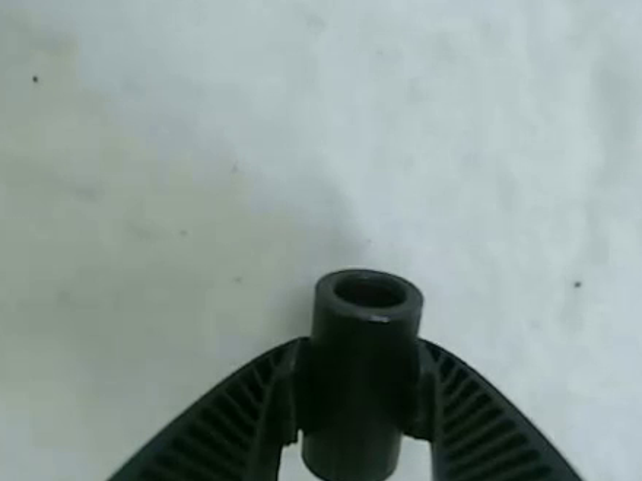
Question: How much deeper does the point at x=57, y=318 sit in the image than the point at x=639, y=51?
Answer: ~30 millimetres

Question: How much deeper does the point at x=190, y=228 sit in the image than the point at x=477, y=472?
Answer: ~41 millimetres

Question: What distance separates the point at x=72, y=363 from the camera?
Answer: ~143 millimetres

Question: Please report the distance between the lens and the point at x=474, y=280.
Answer: ~127 millimetres

Question: how far is it the point at x=639, y=51 to the point at x=72, y=363
Answer: ~126 millimetres

Question: Give the depth of the point at x=428, y=317 relative to the camera.
Answer: ~130 millimetres

Question: Estimate, in the real 3D scene, the distance from the point at x=57, y=318 to the point at x=477, y=472.
Answer: ~92 millimetres

